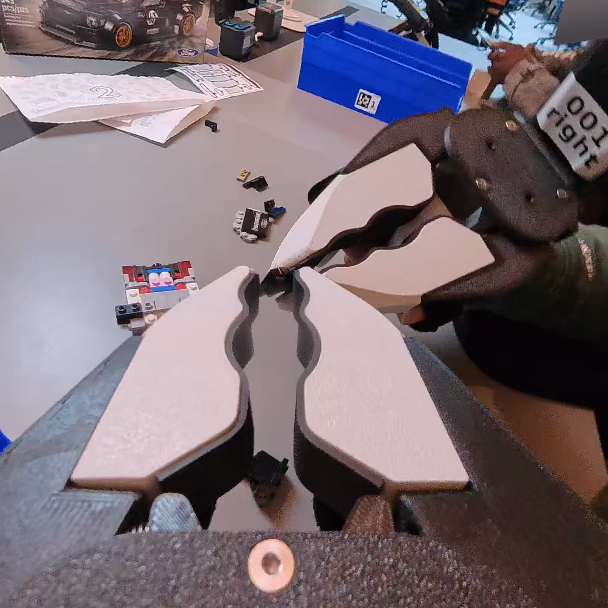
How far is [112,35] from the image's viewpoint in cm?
50.1

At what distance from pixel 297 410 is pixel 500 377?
285 mm

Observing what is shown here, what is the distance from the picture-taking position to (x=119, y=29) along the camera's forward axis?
0.499m

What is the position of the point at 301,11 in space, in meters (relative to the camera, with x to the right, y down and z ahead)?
(-0.012, -0.907, 1.188)

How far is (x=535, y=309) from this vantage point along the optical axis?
0.305m

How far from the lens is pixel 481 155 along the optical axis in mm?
180

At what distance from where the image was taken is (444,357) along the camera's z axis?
320mm

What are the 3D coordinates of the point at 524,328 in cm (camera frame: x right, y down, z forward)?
(18.2, 2.0, 33.4)

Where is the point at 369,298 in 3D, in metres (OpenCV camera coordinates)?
(0.025, -0.002, 0.153)

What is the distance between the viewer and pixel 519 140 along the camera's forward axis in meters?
0.188

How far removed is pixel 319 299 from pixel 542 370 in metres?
0.282

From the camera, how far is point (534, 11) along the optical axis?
495.2 centimetres

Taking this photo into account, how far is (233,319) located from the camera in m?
0.099

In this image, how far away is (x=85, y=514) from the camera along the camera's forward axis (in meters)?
0.055

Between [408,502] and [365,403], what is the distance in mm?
20

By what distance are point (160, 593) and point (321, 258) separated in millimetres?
126

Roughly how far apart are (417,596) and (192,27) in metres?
0.685
